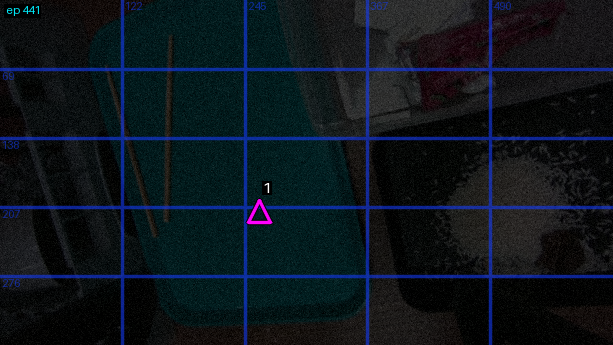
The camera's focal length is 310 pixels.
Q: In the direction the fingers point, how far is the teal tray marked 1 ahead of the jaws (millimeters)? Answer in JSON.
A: {"estimate_mm": 254}
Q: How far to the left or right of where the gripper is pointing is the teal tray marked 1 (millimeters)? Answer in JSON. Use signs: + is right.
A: {"right_mm": -57}
